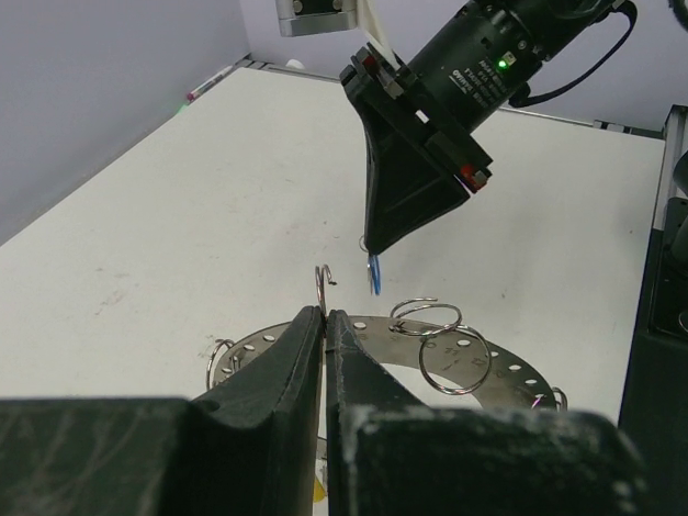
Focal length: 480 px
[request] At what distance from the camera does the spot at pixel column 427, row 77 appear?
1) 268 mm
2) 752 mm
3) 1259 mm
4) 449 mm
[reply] 1)
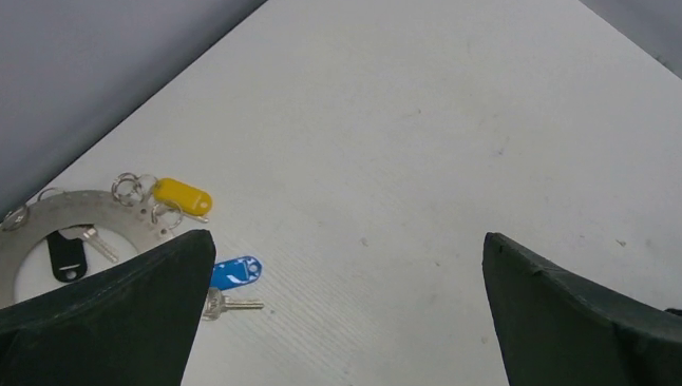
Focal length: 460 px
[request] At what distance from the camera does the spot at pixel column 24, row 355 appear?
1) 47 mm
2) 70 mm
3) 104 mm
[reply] 2)
